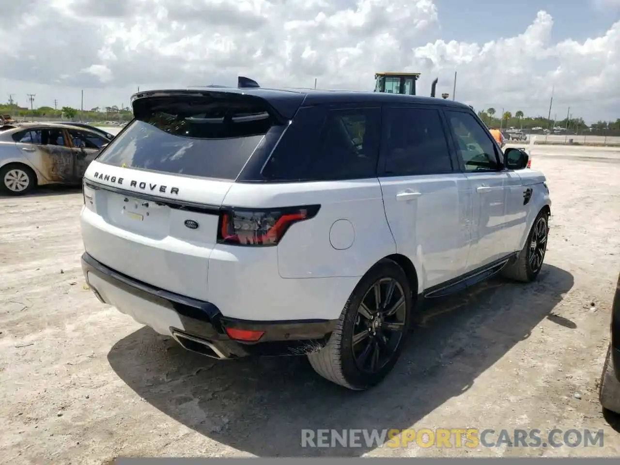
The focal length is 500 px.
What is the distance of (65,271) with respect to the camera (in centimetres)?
546

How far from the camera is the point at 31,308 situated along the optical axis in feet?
14.6

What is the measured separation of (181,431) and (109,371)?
0.93 m

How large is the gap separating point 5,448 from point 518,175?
458 centimetres

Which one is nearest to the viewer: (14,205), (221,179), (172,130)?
(221,179)

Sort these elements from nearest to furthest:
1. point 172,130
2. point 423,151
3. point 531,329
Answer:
1. point 172,130
2. point 423,151
3. point 531,329

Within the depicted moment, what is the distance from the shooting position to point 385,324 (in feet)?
10.9

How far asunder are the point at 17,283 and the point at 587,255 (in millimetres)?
6938

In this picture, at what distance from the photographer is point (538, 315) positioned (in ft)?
15.5

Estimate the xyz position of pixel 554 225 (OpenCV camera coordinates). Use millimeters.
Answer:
(4175, -111, 8562)

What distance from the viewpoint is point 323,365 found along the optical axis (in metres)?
3.09

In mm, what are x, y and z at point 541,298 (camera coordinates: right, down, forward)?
(2373, 678, 5152)

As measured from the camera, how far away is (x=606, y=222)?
8.90 metres

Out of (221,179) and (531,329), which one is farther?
(531,329)

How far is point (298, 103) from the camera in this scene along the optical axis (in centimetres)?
289

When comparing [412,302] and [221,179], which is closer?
[221,179]

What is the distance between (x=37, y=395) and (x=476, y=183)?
3.53 meters

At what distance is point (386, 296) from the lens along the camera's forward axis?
3.28 meters

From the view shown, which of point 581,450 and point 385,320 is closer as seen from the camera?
point 581,450

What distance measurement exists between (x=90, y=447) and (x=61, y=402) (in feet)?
1.74

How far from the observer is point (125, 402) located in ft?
10.2

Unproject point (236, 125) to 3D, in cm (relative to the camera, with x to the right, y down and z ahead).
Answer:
(-41, -60, 284)

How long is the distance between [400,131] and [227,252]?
1666 mm
